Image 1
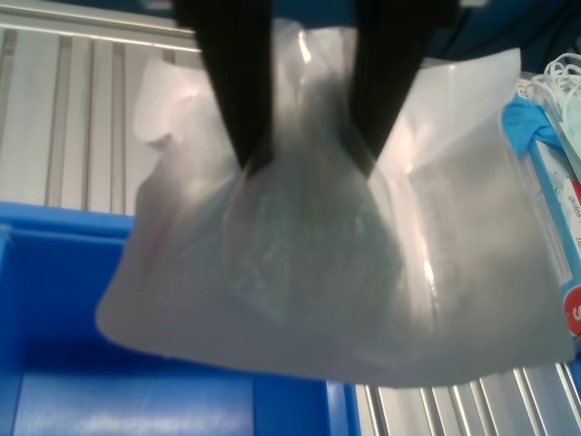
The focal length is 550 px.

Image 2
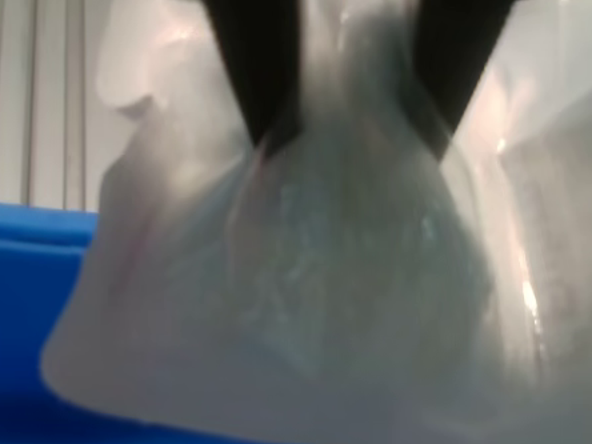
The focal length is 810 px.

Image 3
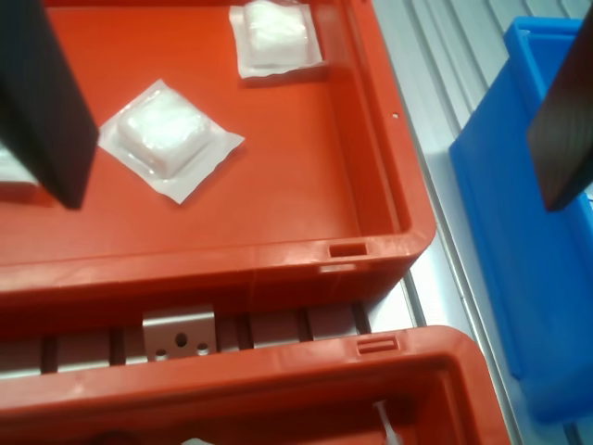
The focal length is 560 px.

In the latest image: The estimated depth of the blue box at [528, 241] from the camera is 35.8 cm.
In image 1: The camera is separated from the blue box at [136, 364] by 32.2 cm.
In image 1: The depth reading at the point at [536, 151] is 44.7 cm.
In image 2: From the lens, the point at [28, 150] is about 38.8 cm away.
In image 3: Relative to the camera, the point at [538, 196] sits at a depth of 34.6 cm.
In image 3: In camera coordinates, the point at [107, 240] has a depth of 38.2 cm.
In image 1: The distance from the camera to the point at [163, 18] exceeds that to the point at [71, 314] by 20.5 cm.
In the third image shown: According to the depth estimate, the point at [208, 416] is 32.6 cm from the camera.
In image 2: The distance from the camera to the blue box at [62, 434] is 32.2 cm.
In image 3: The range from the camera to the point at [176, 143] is 39.6 cm.
